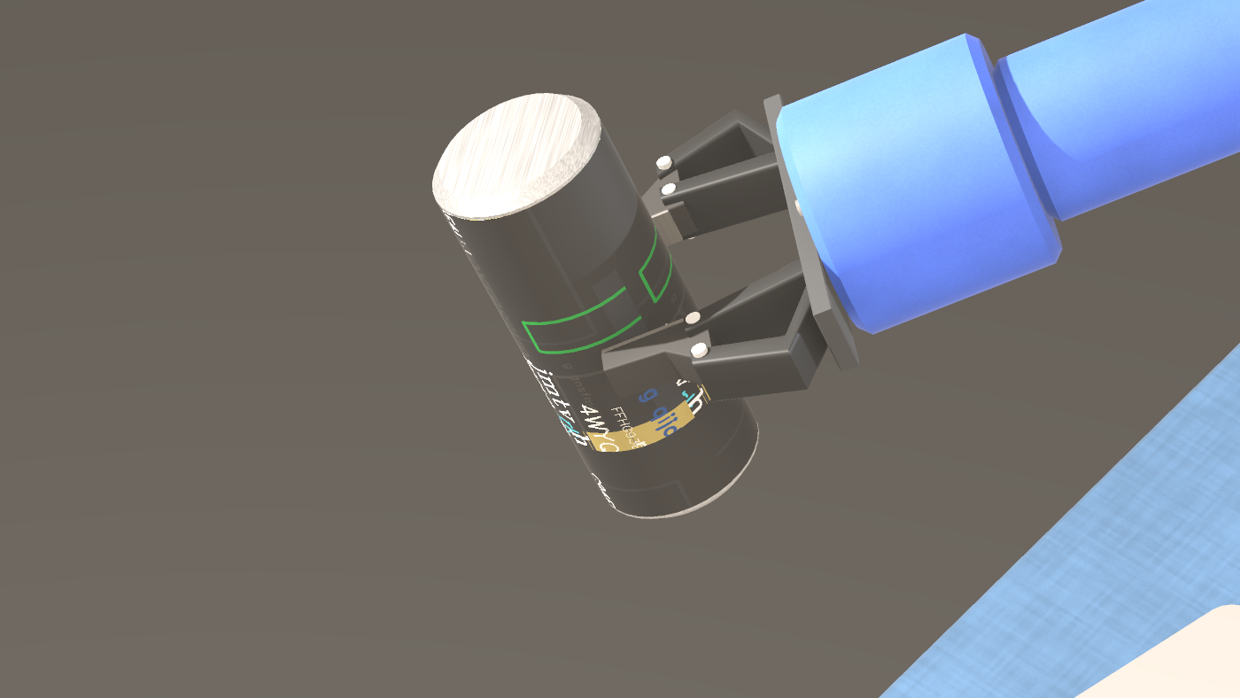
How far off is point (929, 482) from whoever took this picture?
about 2.27 metres

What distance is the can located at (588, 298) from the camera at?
about 1.01 metres

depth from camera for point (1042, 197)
about 1.01 metres

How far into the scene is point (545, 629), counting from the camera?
about 2.19 metres

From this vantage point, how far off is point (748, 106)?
about 2.52 metres

